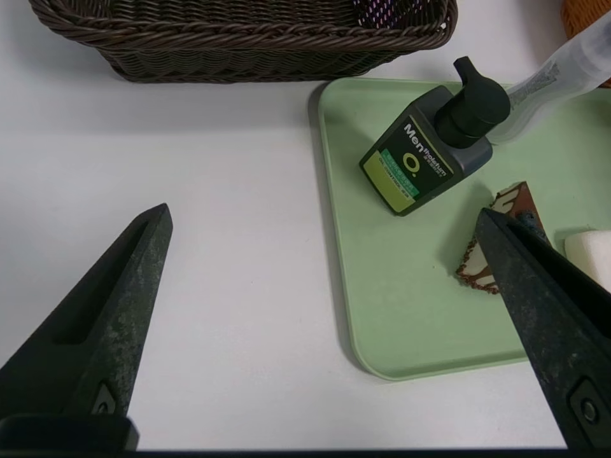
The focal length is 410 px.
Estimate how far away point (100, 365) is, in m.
0.072
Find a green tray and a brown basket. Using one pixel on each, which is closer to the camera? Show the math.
Green tray: pixel (419, 330), depth ~ 33.8 cm
Brown basket: pixel (241, 38), depth ~ 26.6 cm
Compare the depths: 26.6 < 33.8
Closer to the camera: brown basket
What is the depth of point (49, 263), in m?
0.294
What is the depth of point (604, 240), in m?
0.373
